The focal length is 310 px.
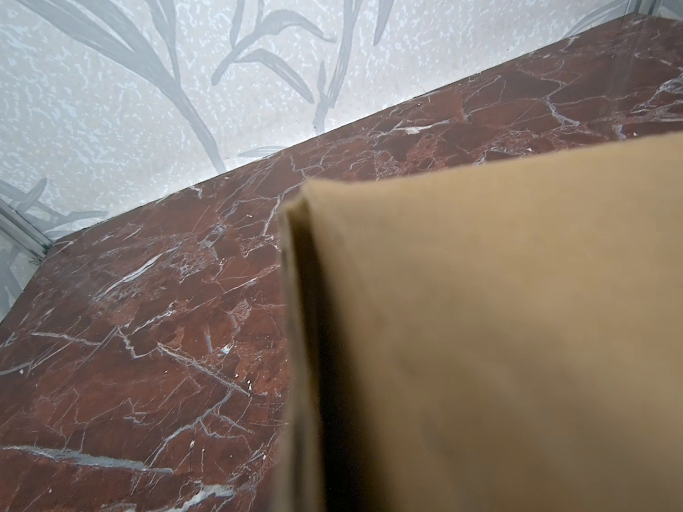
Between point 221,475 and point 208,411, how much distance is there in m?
0.05

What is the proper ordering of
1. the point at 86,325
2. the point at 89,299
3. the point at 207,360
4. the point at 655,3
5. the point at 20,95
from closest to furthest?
1. the point at 207,360
2. the point at 86,325
3. the point at 89,299
4. the point at 20,95
5. the point at 655,3

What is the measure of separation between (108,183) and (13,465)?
1.450 ft

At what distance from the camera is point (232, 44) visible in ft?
1.57

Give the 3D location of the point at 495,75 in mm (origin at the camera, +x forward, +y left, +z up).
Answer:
(524, -260, 285)

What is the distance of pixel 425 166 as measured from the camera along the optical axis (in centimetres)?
41.4

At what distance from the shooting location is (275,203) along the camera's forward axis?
0.45m

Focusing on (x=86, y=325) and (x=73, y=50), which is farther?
(x=73, y=50)

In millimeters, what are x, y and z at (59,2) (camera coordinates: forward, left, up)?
(406, 384, 322)

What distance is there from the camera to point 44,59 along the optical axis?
1.439 ft

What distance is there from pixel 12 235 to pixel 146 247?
322mm

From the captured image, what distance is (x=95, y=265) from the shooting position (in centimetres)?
47.2

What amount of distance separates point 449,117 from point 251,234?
13.37 inches

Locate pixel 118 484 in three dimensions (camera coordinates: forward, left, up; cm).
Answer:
(24.5, 18.2, -17.4)

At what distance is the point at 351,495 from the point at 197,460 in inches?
9.36

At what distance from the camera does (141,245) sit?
1.556ft

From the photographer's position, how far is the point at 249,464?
230 millimetres

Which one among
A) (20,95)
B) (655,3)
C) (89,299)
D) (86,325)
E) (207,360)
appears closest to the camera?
(207,360)

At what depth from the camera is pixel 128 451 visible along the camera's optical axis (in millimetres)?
262

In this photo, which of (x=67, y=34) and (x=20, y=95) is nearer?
(x=67, y=34)

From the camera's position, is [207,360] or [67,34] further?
[67,34]

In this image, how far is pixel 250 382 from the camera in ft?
0.90

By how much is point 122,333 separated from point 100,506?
17.1cm
